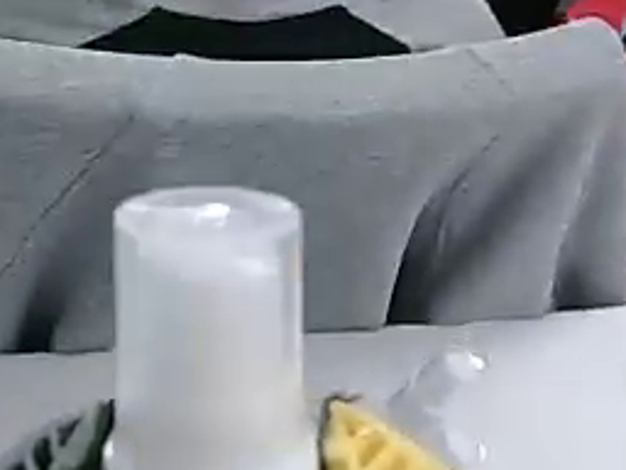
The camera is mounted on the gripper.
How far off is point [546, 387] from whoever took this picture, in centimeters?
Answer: The distance from the camera to point [546, 387] is 64.9 centimeters.
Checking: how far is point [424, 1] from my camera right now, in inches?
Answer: From the viewpoint of this photo, point [424, 1] is 25.3 inches away.
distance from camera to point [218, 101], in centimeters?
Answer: The camera sees point [218, 101] at a depth of 50.3 centimeters.
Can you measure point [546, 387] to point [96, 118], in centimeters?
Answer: Point [96, 118] lies at a distance from point [546, 387] of about 31.4 centimeters.
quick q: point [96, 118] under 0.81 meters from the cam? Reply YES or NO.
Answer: YES.
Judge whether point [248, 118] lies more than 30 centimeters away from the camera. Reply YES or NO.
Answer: YES.
